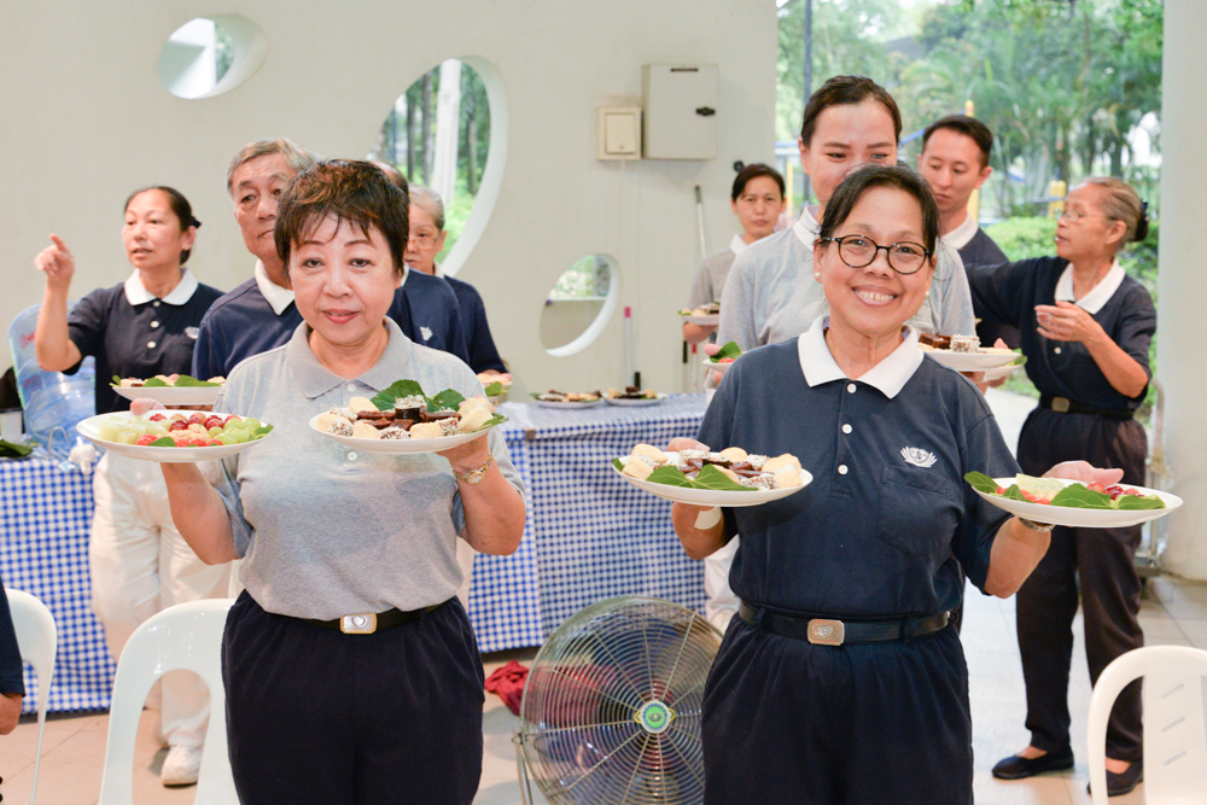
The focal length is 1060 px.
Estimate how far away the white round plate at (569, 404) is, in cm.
432.4
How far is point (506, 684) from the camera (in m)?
3.619
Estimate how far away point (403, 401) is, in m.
1.459
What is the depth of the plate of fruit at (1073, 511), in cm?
138.5
